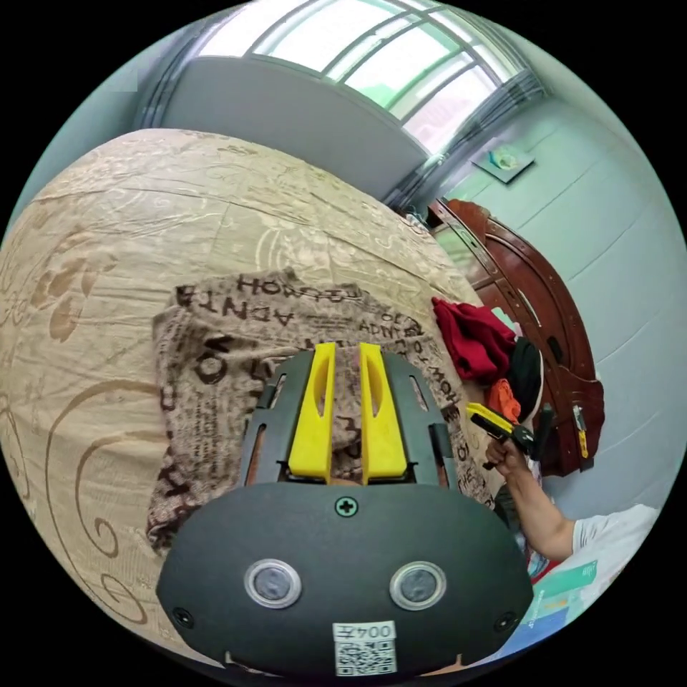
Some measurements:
**What is the distance between the camera and the spot at x=378, y=209, in cm? Digits only.**
111.5

**Check whether the spot at x=392, y=227 lies at a greater depth than the spot at x=399, y=462. Write 1 for yes and 0 for no.**
1

**is the spot at x=307, y=332 further away than 70 cm from cam
Write 1 for yes and 0 for no.**
0

**depth of the spot at x=502, y=250 relative to the spot at x=456, y=361, how much more
[cm] Digits only.**
59.3

